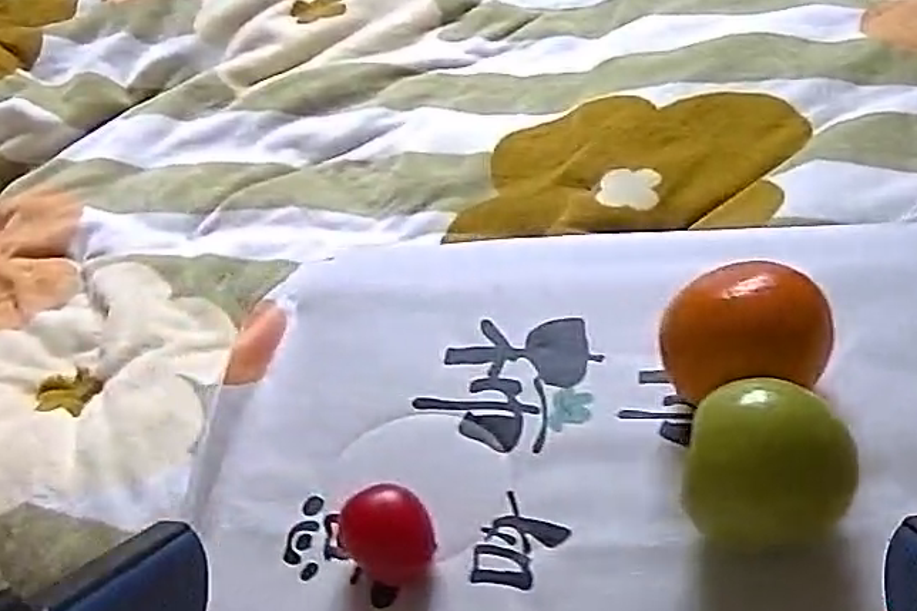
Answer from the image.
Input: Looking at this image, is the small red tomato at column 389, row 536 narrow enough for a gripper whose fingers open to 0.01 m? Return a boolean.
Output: false
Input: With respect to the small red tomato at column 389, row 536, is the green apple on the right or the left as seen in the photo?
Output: right
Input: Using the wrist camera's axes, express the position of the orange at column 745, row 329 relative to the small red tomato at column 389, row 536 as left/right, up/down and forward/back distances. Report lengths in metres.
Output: right by 0.119 m; up by 0.067 m; forward by 0.017 m
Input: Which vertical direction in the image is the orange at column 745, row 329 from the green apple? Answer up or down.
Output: up
